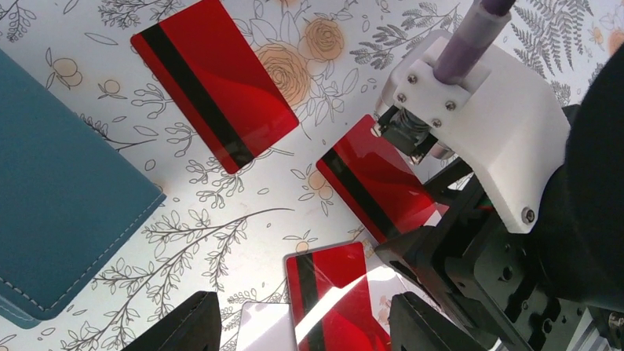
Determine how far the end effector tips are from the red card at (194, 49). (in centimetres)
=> Approx. 15.0 cm.
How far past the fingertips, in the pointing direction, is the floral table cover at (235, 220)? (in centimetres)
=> Approx. 9.2 cm.
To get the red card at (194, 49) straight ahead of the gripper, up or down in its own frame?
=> Up.
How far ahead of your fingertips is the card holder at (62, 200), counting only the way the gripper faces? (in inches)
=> Approx. 1.6 in.
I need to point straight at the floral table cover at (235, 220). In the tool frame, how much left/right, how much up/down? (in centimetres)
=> Left 3.9 cm, down 2.5 cm.
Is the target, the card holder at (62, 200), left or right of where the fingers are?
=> Left.
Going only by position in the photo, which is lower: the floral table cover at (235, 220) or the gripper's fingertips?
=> The gripper's fingertips.
